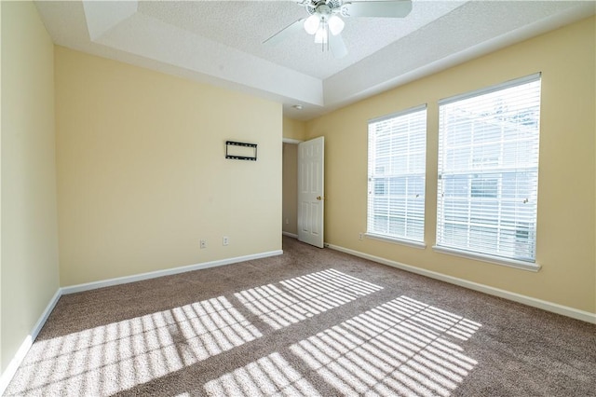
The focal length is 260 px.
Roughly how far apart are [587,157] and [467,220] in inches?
43.0

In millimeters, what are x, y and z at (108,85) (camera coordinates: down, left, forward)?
(-1237, 2072, 2793)

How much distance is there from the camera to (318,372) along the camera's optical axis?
1530mm

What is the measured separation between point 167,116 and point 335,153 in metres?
2.71

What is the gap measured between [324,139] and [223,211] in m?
2.28

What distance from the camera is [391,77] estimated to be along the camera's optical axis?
3285 millimetres

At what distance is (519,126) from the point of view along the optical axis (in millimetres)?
2516

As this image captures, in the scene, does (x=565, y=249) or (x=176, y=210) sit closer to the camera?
(x=565, y=249)

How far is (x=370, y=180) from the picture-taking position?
401 cm

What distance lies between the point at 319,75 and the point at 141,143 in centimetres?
274

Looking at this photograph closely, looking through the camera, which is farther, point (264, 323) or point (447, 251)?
point (447, 251)

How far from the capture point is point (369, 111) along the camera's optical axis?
156 inches

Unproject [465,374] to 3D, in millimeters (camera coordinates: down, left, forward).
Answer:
(1048, -998, 1524)

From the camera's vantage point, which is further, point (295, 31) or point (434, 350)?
point (295, 31)

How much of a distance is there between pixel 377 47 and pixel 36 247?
400 centimetres

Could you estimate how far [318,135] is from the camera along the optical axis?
194 inches

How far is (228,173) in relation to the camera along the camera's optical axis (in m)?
3.69

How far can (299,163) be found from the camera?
525 cm

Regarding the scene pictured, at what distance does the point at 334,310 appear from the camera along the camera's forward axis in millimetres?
2330

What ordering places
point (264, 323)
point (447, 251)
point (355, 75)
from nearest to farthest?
point (264, 323) < point (447, 251) < point (355, 75)

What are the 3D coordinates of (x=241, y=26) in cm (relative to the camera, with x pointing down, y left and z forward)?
(-188, 62, 279)

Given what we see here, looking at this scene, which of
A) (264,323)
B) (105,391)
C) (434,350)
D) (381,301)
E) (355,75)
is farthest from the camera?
(355,75)

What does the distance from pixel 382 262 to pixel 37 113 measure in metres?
4.12
